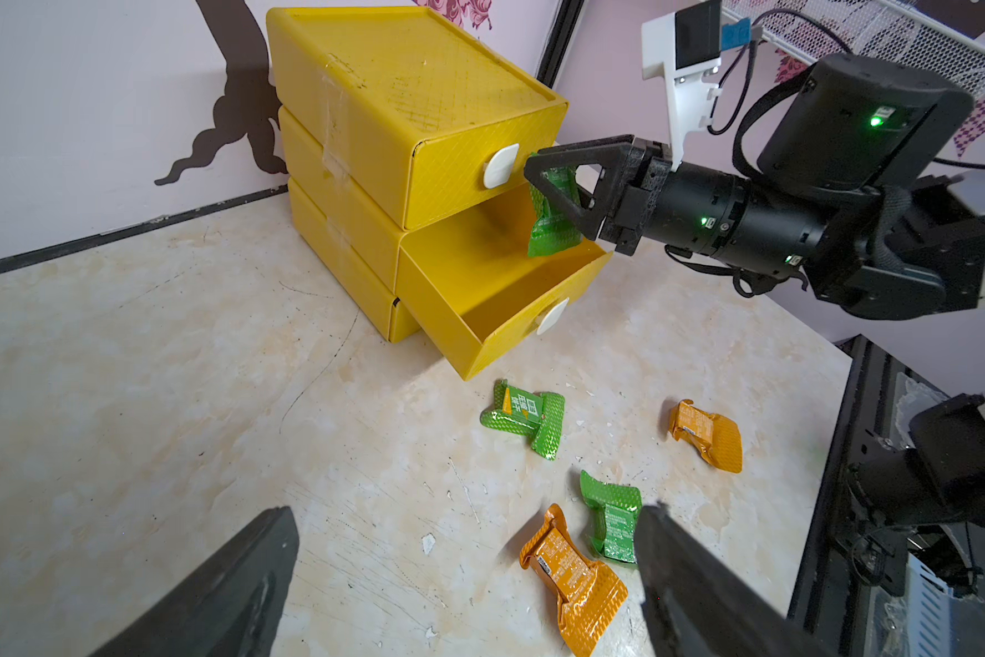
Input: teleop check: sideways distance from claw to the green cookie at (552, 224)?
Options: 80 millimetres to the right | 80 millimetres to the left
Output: 80 millimetres to the right
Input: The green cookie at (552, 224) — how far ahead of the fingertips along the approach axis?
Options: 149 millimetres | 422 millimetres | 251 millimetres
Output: 251 millimetres
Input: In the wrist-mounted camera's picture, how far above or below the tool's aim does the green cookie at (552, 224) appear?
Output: 12 millimetres up
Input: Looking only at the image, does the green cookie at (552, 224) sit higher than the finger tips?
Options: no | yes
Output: yes
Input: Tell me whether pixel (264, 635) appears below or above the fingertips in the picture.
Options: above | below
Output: below
